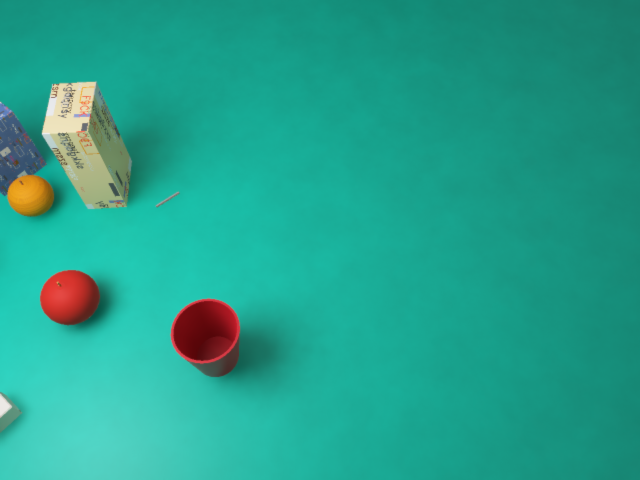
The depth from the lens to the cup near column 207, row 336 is 77.2 centimetres.
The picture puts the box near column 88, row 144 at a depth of 76.2 centimetres.
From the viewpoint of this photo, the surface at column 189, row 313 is 71.6 centimetres away.
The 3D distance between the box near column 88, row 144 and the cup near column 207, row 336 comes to 29.2 centimetres.
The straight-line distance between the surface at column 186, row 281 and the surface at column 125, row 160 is 22.2 centimetres.
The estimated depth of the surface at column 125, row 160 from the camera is 89.7 centimetres.
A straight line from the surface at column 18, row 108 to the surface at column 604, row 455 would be 101.3 centimetres long.
